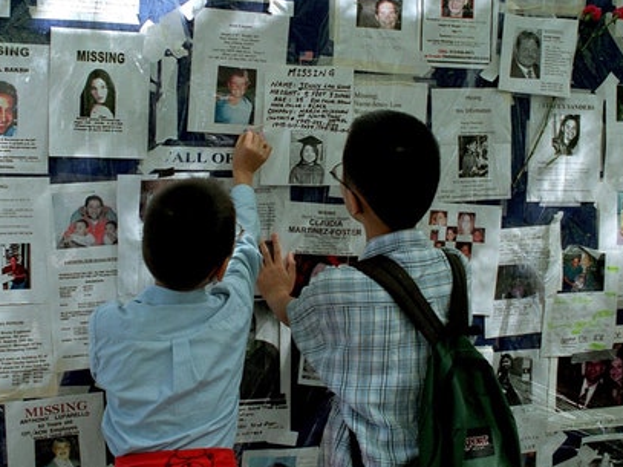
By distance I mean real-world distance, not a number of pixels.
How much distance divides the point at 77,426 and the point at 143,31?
0.86 metres

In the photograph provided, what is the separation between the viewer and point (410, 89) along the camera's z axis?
1.88 metres

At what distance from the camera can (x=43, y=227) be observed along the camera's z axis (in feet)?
5.37

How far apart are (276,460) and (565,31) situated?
4.10 feet

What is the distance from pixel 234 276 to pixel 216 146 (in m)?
0.37

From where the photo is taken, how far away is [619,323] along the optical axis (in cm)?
214

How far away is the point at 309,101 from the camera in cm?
179

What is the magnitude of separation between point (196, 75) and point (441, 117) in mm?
596

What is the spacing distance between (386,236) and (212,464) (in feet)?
1.65

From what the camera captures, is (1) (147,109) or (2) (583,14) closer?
(1) (147,109)

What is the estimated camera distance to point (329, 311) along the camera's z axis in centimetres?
142

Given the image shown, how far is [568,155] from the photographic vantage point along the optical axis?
2034 millimetres

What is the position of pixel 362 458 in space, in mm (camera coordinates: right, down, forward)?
(90, 401, 1423)

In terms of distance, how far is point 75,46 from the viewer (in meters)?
1.63

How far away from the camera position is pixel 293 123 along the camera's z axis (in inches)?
70.1

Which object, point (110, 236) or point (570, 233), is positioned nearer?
point (110, 236)

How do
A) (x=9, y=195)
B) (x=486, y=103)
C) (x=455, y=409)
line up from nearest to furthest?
(x=455, y=409), (x=9, y=195), (x=486, y=103)

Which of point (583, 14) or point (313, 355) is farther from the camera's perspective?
point (583, 14)

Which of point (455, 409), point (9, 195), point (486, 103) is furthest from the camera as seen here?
point (486, 103)

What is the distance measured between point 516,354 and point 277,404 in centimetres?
63

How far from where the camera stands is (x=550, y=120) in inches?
79.0

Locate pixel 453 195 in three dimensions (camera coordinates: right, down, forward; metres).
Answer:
(0.34, -0.09, 1.93)

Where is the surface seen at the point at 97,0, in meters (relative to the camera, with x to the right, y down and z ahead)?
(-0.44, -0.48, 1.63)
